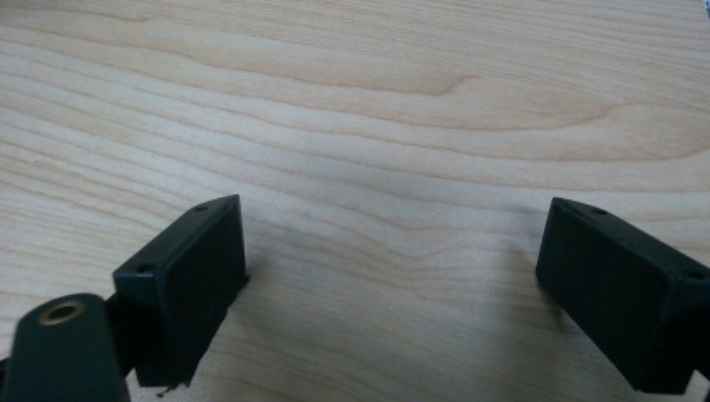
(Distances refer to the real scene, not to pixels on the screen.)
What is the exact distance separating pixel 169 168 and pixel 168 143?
1.1 centimetres

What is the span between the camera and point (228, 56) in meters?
0.142

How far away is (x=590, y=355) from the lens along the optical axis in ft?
0.297

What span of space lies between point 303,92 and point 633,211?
0.114 meters

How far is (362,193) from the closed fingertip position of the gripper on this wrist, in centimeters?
1.1

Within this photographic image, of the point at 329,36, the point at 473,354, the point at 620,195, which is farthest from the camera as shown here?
the point at 329,36

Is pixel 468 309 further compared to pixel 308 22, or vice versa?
pixel 308 22

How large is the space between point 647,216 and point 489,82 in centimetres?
6.7

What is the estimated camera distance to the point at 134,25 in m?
0.151

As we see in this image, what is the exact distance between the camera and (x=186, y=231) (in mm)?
70

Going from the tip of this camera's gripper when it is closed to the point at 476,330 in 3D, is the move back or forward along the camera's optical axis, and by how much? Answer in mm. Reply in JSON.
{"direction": "back", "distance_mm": 19}

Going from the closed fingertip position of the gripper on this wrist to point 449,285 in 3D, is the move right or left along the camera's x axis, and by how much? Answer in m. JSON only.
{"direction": "right", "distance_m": 0.017}

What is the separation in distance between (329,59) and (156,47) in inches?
2.74

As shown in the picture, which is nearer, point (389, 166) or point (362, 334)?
point (362, 334)

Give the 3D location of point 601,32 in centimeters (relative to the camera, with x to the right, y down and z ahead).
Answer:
(10.0, -6.8, 14.6)

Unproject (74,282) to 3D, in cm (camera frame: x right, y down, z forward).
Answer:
(-7.8, 2.3, 10.0)

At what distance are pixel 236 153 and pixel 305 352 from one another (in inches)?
2.62

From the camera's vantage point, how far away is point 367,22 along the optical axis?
0.150 meters

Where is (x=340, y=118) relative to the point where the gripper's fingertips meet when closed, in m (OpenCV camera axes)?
(-0.014, -0.035, 0.014)

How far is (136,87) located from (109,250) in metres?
0.065

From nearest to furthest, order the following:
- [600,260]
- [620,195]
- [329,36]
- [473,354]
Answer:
1. [600,260]
2. [473,354]
3. [620,195]
4. [329,36]

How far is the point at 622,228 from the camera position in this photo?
0.071 m

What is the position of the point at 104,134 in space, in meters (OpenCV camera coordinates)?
(-0.086, -0.023, 0.124)

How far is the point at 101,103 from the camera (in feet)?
0.430

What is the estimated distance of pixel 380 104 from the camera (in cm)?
12.9

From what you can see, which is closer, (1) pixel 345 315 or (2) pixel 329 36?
(1) pixel 345 315

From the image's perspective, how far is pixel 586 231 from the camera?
2.90 inches
